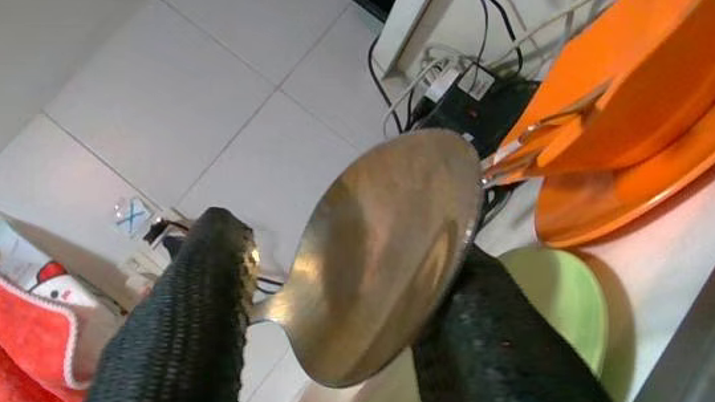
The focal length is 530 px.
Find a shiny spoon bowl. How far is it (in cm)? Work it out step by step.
Position in the image: (390, 231)
Edge pixels: (306, 372), (451, 133)
Size in the image = sqrt((451 - 306)^2 + (372 - 133)^2) = 280 px
Actual size: about 5.2 cm
Distance from the camera = focal length * actual size / size in the image = 530 * 5.2 / 280 = 9.8 cm
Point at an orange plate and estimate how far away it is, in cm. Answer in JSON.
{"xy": [581, 206], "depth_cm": 33.9}
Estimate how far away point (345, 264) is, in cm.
10.6
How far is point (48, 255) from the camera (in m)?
0.84
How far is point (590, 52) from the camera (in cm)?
39.4
